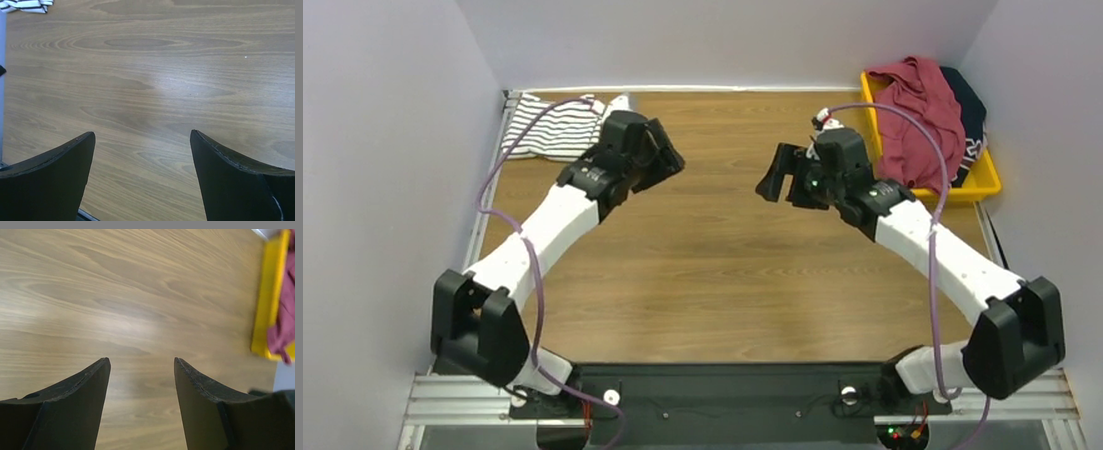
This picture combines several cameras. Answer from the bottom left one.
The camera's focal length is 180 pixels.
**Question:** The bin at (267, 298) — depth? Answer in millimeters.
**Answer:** 525 millimeters

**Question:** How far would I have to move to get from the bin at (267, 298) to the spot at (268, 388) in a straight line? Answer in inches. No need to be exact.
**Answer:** 13 inches

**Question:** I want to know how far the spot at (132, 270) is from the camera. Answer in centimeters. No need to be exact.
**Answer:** 34 centimeters

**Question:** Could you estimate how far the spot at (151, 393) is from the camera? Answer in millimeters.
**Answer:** 381 millimeters

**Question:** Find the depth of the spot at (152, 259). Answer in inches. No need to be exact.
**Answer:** 14 inches

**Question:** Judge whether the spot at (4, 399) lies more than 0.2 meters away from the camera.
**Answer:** yes

